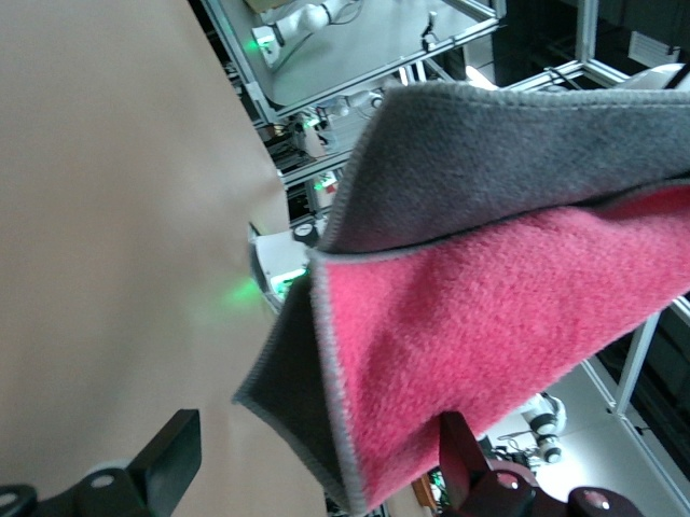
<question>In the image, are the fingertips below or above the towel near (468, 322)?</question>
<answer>Below.</answer>
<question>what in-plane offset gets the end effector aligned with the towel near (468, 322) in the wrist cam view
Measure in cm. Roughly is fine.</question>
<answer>5cm to the right and 4cm up.</answer>
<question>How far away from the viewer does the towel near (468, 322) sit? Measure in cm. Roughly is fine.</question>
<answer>15cm.</answer>
